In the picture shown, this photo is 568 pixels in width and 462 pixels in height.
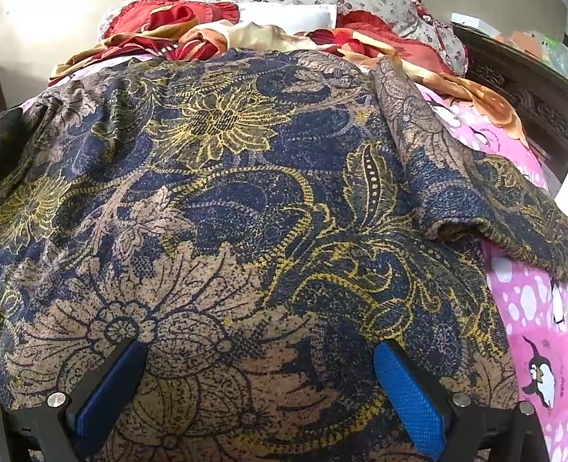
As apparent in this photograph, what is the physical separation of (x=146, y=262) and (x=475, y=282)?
0.560 ft

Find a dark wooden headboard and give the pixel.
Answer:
[527,93]

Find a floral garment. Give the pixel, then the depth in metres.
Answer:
(240, 212), 0.140 metres

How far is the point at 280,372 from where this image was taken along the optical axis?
0.092 m

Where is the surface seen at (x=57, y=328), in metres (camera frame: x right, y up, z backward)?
(-0.104, -0.042, -0.089)

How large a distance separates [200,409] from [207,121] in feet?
0.578

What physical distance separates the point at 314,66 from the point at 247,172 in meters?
0.141

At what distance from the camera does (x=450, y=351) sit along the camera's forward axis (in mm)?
101

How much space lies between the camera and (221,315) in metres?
0.105

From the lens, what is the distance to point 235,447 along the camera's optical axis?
71 mm

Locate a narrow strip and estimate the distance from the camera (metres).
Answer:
(414, 141), 0.140 metres

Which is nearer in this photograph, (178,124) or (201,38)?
(178,124)

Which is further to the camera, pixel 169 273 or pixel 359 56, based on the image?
pixel 359 56

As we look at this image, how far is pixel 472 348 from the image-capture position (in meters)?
0.102

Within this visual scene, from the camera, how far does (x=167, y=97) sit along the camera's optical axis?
0.657ft

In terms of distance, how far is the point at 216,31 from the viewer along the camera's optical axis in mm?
283

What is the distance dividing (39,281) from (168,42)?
35.9cm

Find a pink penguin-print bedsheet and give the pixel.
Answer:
(561, 343)

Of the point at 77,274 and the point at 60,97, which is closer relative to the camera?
the point at 77,274

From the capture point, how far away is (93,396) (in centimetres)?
5.3

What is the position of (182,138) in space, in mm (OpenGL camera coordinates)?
(-69, 66, -175)
